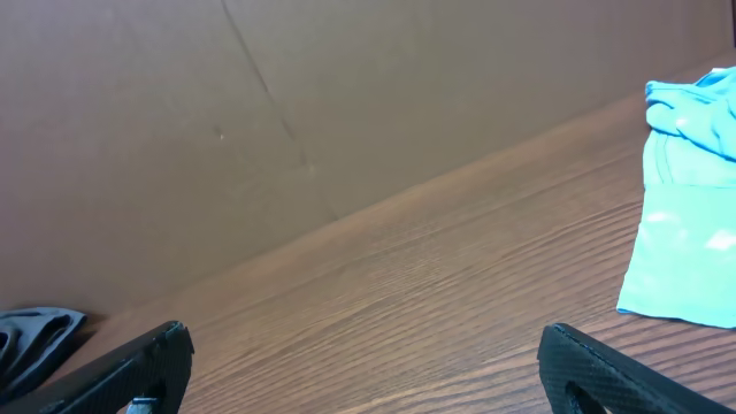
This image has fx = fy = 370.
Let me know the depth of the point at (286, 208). 25.5 inches
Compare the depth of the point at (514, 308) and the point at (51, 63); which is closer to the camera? the point at (514, 308)
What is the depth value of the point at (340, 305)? 17.3 inches
